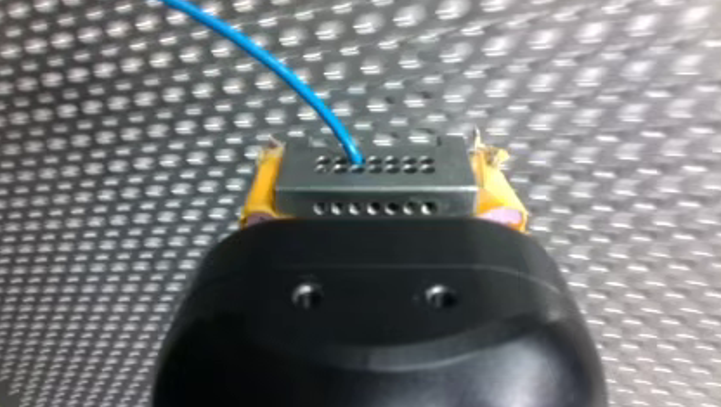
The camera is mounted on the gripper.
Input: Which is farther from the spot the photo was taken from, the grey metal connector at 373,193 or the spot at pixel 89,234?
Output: the spot at pixel 89,234
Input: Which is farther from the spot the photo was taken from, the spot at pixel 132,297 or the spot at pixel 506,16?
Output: the spot at pixel 132,297
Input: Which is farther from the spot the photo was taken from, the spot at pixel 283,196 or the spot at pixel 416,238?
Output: the spot at pixel 283,196
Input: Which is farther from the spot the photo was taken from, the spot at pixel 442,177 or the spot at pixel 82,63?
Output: the spot at pixel 82,63
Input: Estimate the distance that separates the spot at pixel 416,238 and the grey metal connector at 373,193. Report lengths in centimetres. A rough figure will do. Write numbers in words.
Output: three centimetres
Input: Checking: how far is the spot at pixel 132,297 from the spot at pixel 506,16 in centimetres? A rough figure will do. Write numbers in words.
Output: thirty-four centimetres
